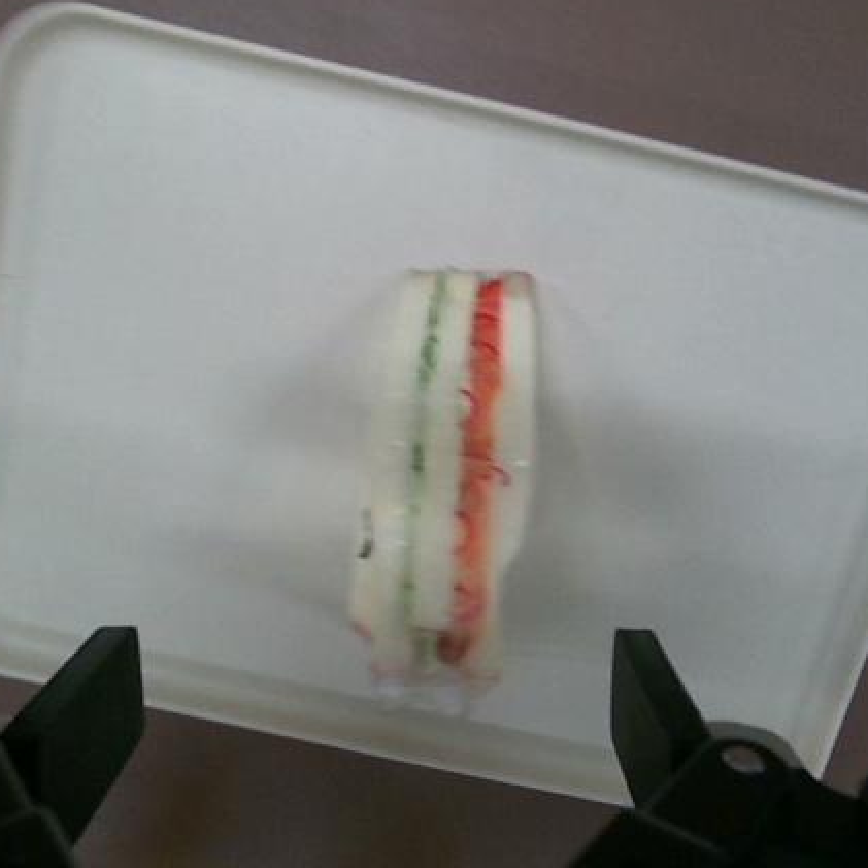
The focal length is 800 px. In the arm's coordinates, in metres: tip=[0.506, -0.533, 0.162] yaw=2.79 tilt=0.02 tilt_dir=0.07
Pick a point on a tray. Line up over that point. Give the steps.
Tray: pixel (149, 250)
Where the gripper would land: (408, 493)
Gap right in the picture ≈ -0.101 m
Gap up in the picture ≈ 0.079 m
Picture right, in the arm's axes = (cos(yaw), sin(yaw)) = (cos(2.79), sin(2.79)) = (-0.939, 0.344)
Picture up, in the arm's axes = (-sin(yaw), cos(yaw)) = (-0.344, -0.939)
Move = gap right × picture right + gap up × picture up = -0.101 × (-0.939, 0.344) + 0.079 × (-0.344, -0.939) = (0.068, -0.109) m
Goal = tip + move = (0.506, -0.533) + (0.068, -0.109) = (0.574, -0.642) m
Distance to move = √(0.068² + (-0.109)²) = 0.128 m
Already lined up (within 0.02 m)? 0.128 ≥ 0.02, so no
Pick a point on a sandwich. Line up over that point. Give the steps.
Sandwich: pixel (442, 477)
Where the gripper would land: (408, 493)
Gap right in the picture ≈ 0.011 m
Gap up in the picture ≈ 0.005 m
Picture right, in the arm's axes = (cos(yaw), sin(yaw)) = (cos(2.79), sin(2.79)) = (-0.939, 0.344)
Picture up, in the arm's axes = (-sin(yaw), cos(yaw)) = (-0.344, -0.939)
Move = gap right × picture right + gap up × picture up = 0.011 × (-0.939, 0.344) + 0.005 × (-0.344, -0.939) = (-0.012, -0.001) m
Goal = tip + move = (0.506, -0.533) + (-0.012, -0.001) = (0.494, -0.534) m
Distance to move = √((-0.012)² + (-0.001)²) = 0.012 m
Already lined up (within 0.02 m)? 0.012 < 0.02, so yes
